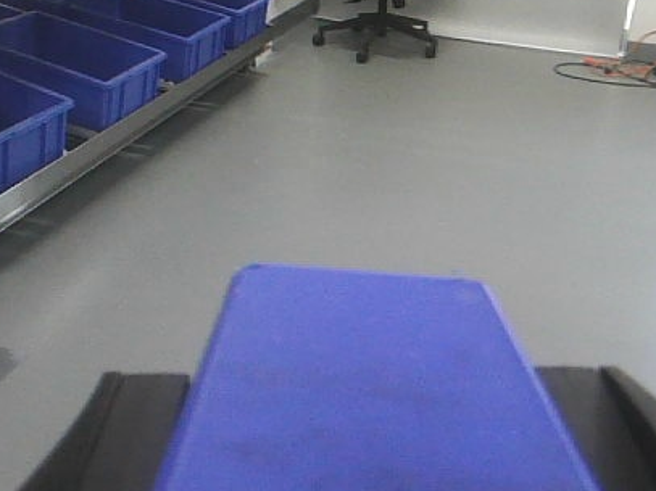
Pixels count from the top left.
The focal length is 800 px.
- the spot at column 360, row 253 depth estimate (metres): 2.15
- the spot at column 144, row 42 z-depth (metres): 2.65
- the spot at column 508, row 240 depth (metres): 2.22
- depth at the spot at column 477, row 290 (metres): 0.11
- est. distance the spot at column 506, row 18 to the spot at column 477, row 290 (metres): 4.07
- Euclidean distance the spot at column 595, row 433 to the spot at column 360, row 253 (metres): 2.06
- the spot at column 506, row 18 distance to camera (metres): 3.92
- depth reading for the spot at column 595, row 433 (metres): 0.10
